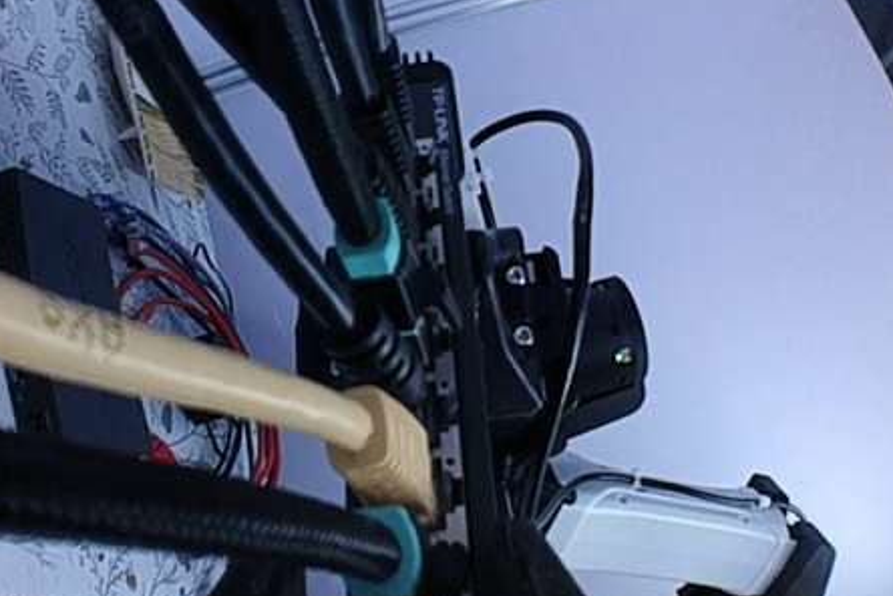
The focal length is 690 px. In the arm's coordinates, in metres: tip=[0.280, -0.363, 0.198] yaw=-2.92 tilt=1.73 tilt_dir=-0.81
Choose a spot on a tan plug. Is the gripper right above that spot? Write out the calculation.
Tan plug: pixel (397, 454)
Where the gripper would land: (396, 545)
Offset right in the picture ≈ -0.018 m
Offset up in the picture ≈ -0.014 m (measured parallel to the ground, though from here the point appears above the landing spot)
Picture right, in the arm's axes = (cos(yaw), sin(yaw)) = (cos(-2.92), sin(-2.92)) = (-0.976, -0.220)
Picture up, in the arm's axes = (-sin(yaw), cos(yaw)) = (0.220, -0.976)
Move = offset right · picture right + offset up · picture up = -0.018 · (-0.976, -0.220) + (-0.014) · (0.220, -0.976) = (0.014, 0.018) m
New position = tip + move = (0.280, -0.363) + (0.014, 0.018) = (0.294, -0.345) m
Length of the move = √(0.014² + 0.018²) = 0.023 m
Lined up (within 0.02 m)? 0.023 ≥ 0.02, so no
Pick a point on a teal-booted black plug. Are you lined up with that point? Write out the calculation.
Teal-booted black plug: pixel (393, 554)
Where the gripper would land: (396, 545)
Offset right in the picture ≈ -0.009 m
Offset up in the picture ≈ -0.027 m
Picture right, in the arm's axes = (cos(yaw), sin(yaw)) = (cos(-2.92), sin(-2.92)) = (-0.976, -0.220)
Picture up, in the arm's axes = (-sin(yaw), cos(yaw)) = (0.220, -0.976)
Move = offset right · picture right + offset up · picture up = -0.009 · (-0.976, -0.220) + (-0.027) · (0.220, -0.976) = (0.003, 0.028) m
New position = tip + move = (0.280, -0.363) + (0.003, 0.028) = (0.283, -0.335) m
Length of the move = √(0.003² + 0.028²) = 0.028 m
Lined up (within 0.02 m)? 0.028 ≥ 0.02, so no
